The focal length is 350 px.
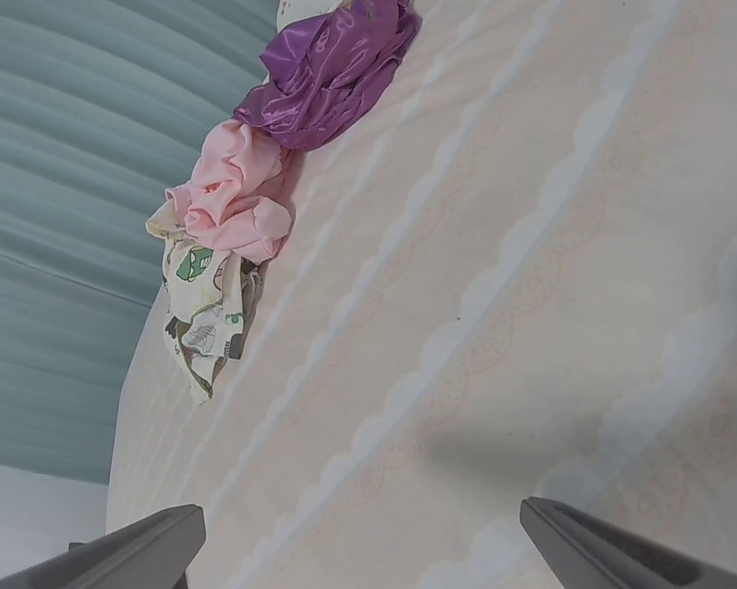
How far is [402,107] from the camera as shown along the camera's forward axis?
0.257 metres

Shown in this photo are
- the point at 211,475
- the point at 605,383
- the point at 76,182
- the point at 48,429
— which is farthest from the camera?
the point at 48,429

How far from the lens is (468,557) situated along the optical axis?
0.099 meters

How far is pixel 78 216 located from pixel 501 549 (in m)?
1.832

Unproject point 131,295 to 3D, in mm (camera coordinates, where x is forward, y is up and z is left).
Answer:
(1536, 18, 1188)

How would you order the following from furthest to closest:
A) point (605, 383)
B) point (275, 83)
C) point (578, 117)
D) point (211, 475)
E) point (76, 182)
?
point (76, 182) → point (275, 83) → point (211, 475) → point (578, 117) → point (605, 383)

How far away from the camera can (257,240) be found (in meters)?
0.319

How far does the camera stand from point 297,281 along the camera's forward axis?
0.277 meters

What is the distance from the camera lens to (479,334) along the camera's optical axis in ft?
0.446

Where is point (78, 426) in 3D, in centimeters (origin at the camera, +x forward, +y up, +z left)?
(167.4, -78.3, 182.8)

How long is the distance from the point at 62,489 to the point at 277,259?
2.795 meters

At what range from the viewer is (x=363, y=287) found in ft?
0.677

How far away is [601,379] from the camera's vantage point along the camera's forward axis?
3.72 inches

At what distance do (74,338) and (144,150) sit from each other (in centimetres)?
104.6

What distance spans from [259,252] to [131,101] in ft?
4.708

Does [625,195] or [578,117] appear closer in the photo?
[625,195]

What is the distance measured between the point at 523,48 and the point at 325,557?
0.302 m

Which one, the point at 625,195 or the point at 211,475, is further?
the point at 211,475

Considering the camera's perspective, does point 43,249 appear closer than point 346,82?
No

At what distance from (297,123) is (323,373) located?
25.8 centimetres

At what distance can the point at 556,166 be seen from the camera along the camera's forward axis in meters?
0.136

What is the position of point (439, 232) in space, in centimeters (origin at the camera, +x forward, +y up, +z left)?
(17.5, 3.2, -3.6)

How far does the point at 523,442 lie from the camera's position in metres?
0.105
